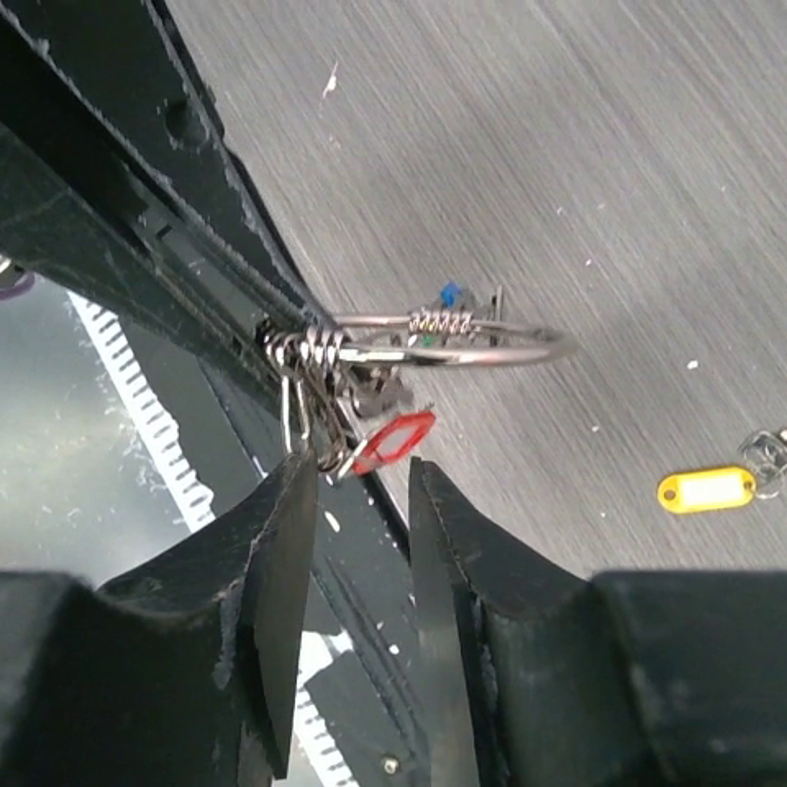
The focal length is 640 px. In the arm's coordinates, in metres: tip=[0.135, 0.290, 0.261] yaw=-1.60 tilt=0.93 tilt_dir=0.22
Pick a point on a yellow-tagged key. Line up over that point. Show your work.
Yellow-tagged key: at (720, 487)
Spot straight below the gripper: (492, 430)
Error right in the picture ≈ 0.122 m
Error up in the picture ≈ -0.028 m
Picture right, in the arm's axes = (cos(yaw), sin(yaw)) = (cos(-1.60), sin(-1.60)) = (-0.029, -1.000)
Picture up, in the arm's axes = (-sin(yaw), cos(yaw)) = (1.000, -0.029)
Move = error right * picture right + error up * picture up = 0.122 * (-0.029, -1.000) + (-0.028) * (1.000, -0.029) = (-0.032, -0.121) m
Goal = tip + move = (0.135, 0.290) + (-0.032, -0.121) = (0.103, 0.169) m
Distance to move = sqrt((-0.032)^2 + (-0.121)^2) = 0.125 m
Lined up before the move (within 0.02 m)? 0.125 >= 0.02, so no
